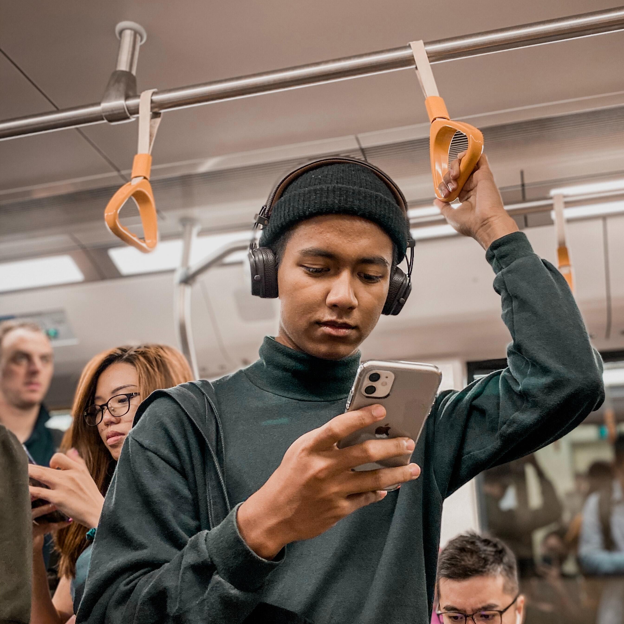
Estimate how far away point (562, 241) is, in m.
2.19
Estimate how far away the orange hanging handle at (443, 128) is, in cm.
152.0
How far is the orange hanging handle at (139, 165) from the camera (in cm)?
177.4
